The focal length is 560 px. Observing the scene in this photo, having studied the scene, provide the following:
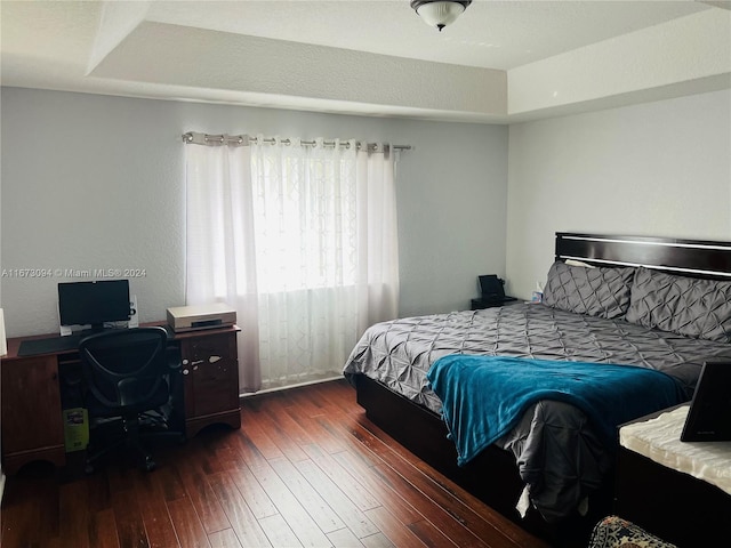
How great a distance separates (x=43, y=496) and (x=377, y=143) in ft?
11.5

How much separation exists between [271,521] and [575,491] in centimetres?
145

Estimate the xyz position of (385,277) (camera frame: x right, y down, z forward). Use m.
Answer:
(0.18, 0.04, 4.99)

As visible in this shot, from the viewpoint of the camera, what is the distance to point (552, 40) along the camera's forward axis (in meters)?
3.71

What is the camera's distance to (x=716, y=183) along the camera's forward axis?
3.81m

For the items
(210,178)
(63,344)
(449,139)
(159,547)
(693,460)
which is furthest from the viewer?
(449,139)

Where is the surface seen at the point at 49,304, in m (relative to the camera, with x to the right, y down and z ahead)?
(-2.12, 0.20, 3.73)

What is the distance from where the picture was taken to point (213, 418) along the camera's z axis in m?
3.78

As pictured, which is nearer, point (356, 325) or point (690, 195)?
point (690, 195)

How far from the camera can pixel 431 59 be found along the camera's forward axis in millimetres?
4199

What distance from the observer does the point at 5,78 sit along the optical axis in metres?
3.29

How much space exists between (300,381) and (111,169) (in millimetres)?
2229

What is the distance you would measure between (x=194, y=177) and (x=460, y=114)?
2228 millimetres

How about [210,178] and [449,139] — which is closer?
[210,178]

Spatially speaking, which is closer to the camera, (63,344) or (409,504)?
(409,504)

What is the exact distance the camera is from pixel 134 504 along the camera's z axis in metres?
2.94

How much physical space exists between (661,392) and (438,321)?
1.67 meters

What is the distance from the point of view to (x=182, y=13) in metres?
3.08

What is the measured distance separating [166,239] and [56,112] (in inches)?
42.2

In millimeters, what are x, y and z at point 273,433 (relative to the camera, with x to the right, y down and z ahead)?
(-629, 1091, 3811)

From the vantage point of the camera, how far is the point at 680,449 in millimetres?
1807

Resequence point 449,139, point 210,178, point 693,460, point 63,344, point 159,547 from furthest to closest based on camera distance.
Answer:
point 449,139, point 210,178, point 63,344, point 159,547, point 693,460

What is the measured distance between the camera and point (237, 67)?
11.7 ft
